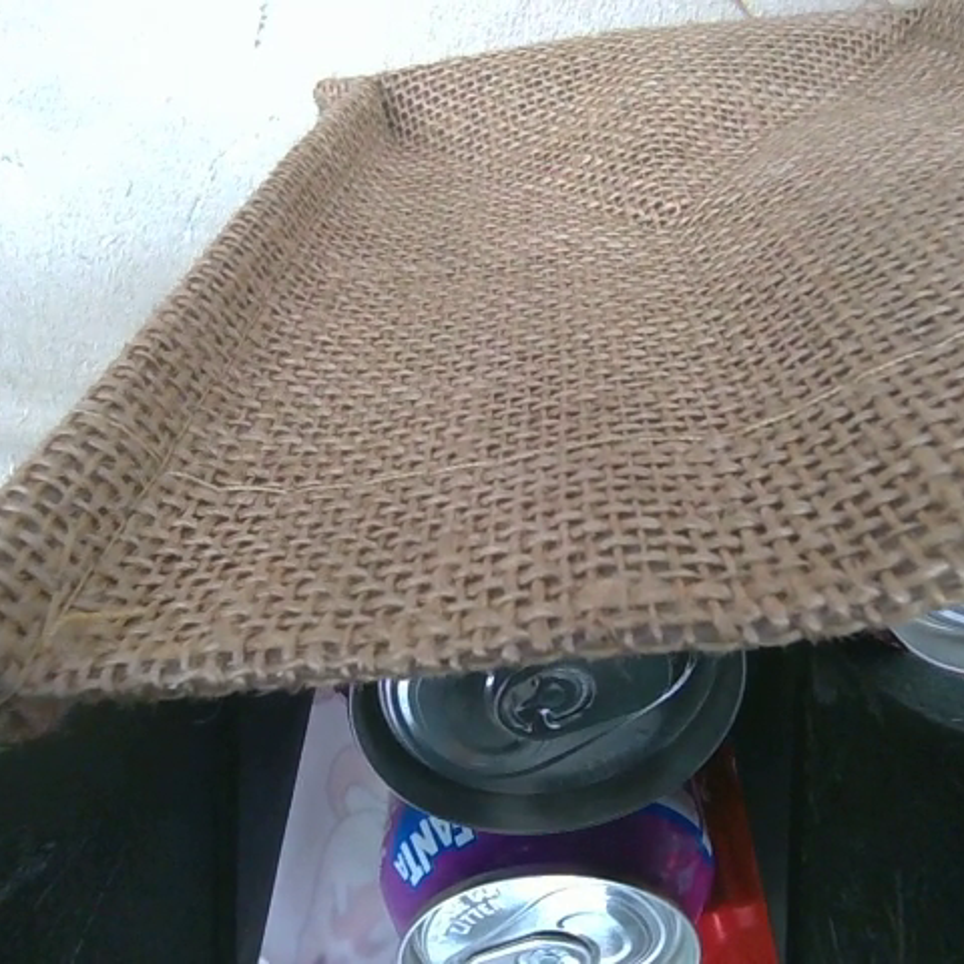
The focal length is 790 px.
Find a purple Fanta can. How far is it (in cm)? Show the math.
Location: (655, 852)
Edges: (382, 868), (711, 854)
Apparent span = sqrt((711 - 382)^2 + (868 - 854)^2) = 329 px
Actual span: about 5.9 cm
Depth = focal length * actual span / apparent span = 790 * 5.9 / 329 = 14.2 cm
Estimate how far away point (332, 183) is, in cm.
12.9
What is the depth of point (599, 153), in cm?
13.8
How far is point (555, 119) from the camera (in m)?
0.149
